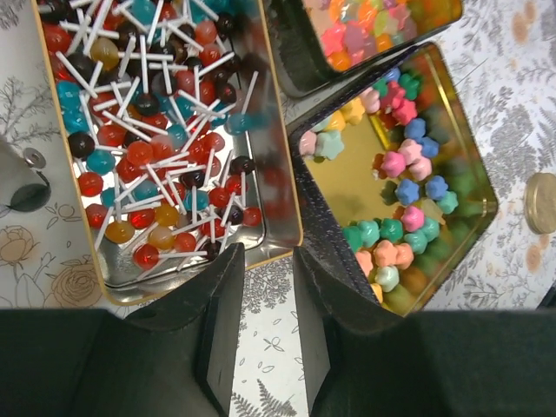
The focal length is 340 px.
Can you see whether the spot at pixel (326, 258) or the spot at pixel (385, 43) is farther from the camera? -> The spot at pixel (385, 43)
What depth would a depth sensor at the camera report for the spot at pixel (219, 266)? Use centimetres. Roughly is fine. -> 12 cm
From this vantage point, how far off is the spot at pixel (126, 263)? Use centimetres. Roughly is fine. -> 21 cm
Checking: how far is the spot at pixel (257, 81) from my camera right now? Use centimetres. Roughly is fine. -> 22 cm
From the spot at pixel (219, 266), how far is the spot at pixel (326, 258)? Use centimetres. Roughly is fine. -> 15 cm
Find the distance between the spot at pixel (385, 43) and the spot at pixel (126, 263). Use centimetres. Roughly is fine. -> 28 cm
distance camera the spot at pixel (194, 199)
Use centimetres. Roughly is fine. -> 21 cm
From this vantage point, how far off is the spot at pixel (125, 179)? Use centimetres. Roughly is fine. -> 19 cm
